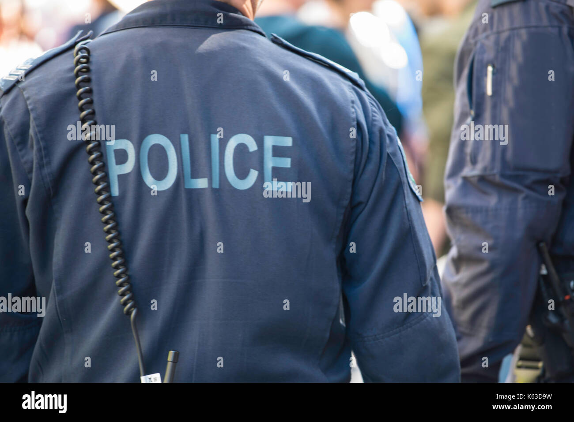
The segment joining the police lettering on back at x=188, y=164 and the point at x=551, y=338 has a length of 1.0 m.
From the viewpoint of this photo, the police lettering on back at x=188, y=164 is 1.2 m away.
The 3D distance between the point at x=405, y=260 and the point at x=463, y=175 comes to 0.6 m.
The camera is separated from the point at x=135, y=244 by 1.2 m.
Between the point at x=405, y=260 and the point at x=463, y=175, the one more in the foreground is the point at x=405, y=260.
